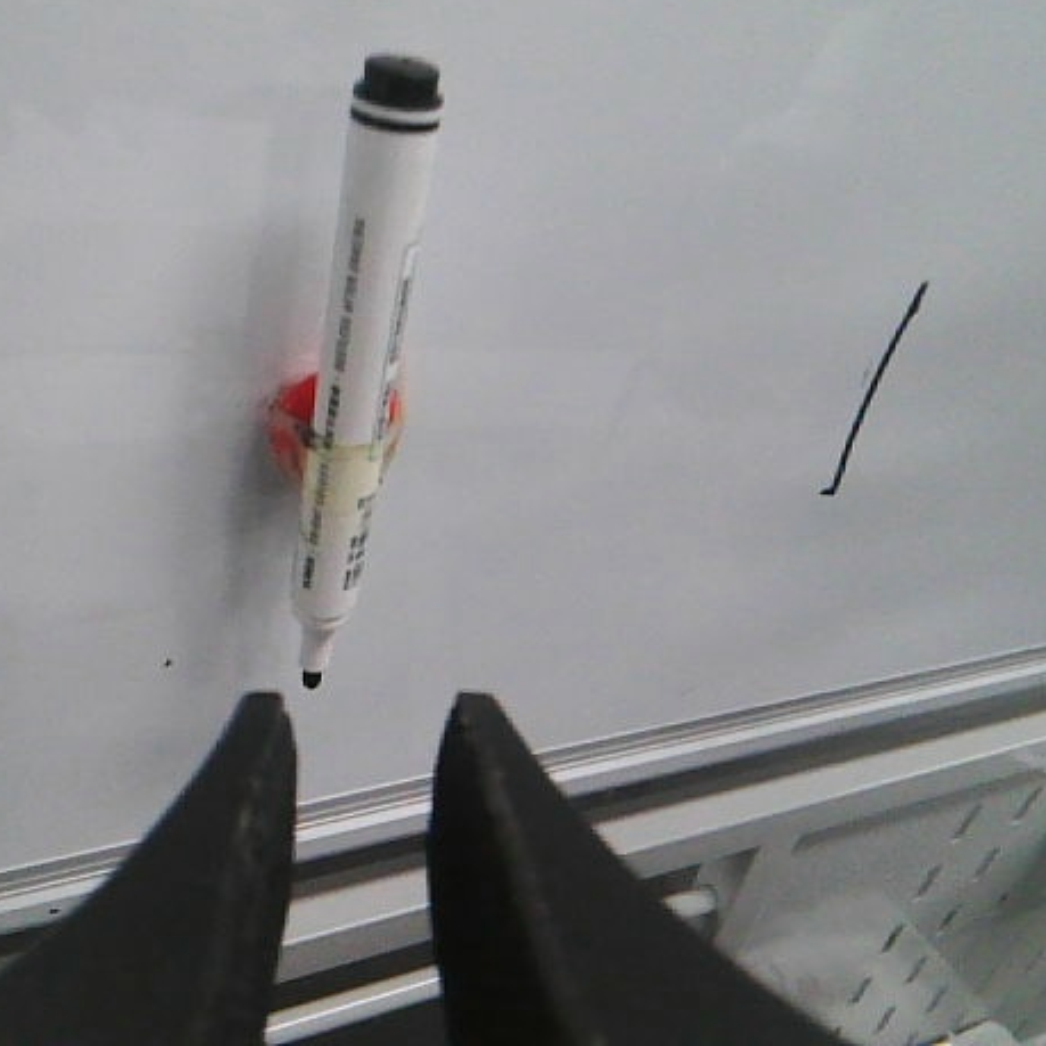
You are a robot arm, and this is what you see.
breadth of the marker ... 0.6 inches
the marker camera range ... 7.0 inches
